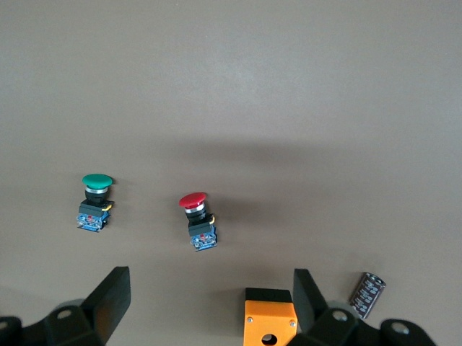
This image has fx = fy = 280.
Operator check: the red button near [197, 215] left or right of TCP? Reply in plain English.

My answer: left.

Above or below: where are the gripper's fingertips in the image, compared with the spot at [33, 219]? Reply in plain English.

The gripper's fingertips appear below the spot at [33, 219] in the image.

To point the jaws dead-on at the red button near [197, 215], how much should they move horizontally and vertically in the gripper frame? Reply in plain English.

Go 0.036 m left and 0.024 m down.

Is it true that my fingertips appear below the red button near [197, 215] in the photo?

Yes.

